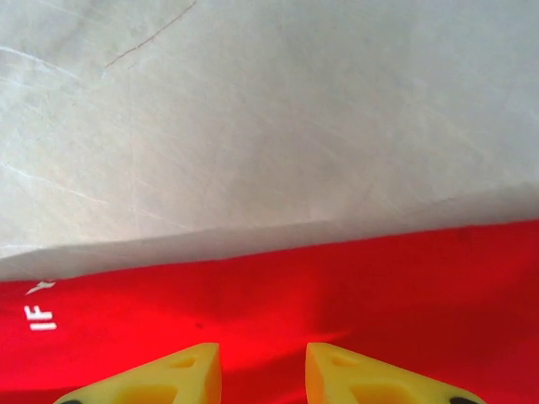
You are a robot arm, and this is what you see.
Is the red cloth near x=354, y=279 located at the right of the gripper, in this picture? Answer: yep
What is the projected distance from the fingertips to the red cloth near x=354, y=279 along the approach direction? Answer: About 1.3 cm.
